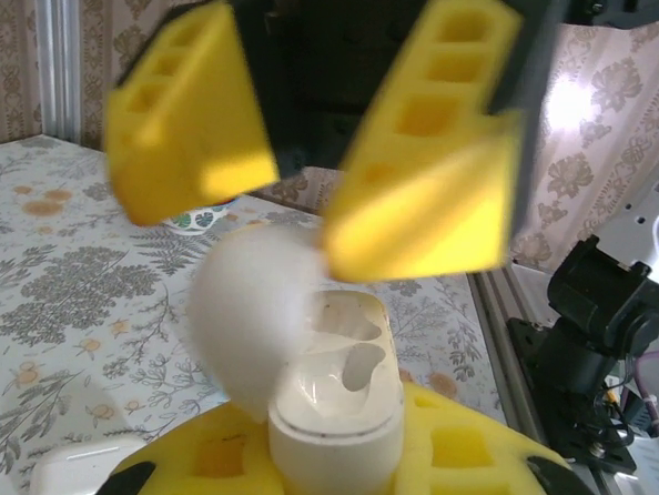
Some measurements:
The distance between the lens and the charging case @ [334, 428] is 6 cm.
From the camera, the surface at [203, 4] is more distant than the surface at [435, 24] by 4 cm.
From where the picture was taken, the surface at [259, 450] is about 6 cm away.
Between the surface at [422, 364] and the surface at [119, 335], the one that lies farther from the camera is the surface at [422, 364].
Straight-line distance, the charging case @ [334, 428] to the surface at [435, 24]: 8 cm.
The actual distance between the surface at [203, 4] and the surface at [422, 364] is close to 37 cm.
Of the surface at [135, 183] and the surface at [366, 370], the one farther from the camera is the surface at [135, 183].
